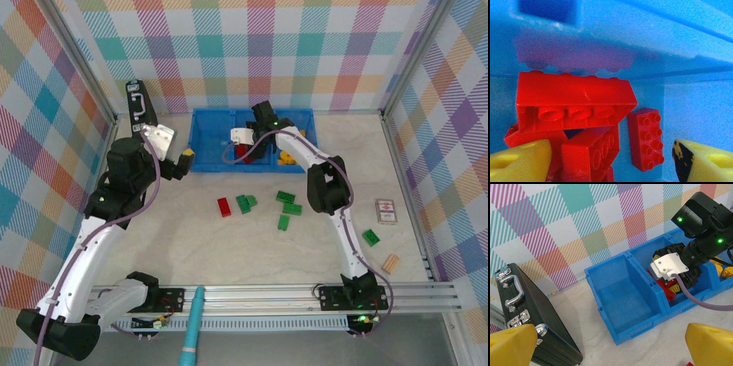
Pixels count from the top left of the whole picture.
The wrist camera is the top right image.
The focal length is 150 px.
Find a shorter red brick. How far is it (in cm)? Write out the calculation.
Location: (645, 139)
Edges: (643, 108), (649, 169)
Size in pixels = sqrt((649 - 643)**2 + (169 - 108)**2) = 61 px
Physical size ~ 6.6 cm
Depth = focal length * physical size / size in pixels = 150 * 6.6 / 61 = 16.2 cm
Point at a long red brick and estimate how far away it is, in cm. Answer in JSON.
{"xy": [573, 102], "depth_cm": 7.3}
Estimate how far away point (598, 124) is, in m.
0.09
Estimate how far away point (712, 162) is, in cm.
6.2
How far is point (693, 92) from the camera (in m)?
0.16
